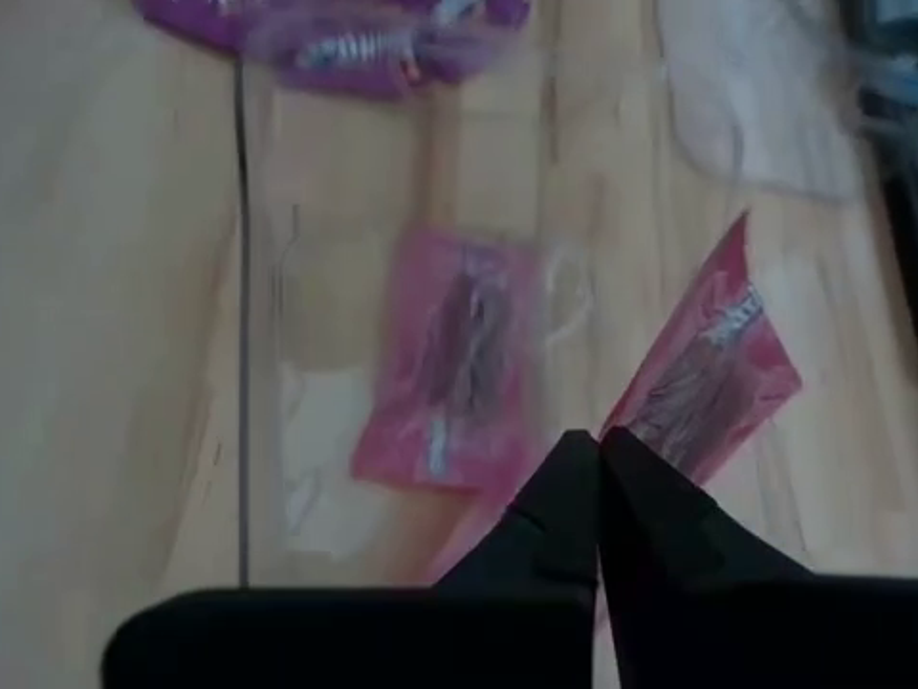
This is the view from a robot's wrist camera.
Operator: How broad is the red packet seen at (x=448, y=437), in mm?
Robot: That'd be about 64 mm.
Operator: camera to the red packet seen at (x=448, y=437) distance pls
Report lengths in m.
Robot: 0.259 m, roughly.
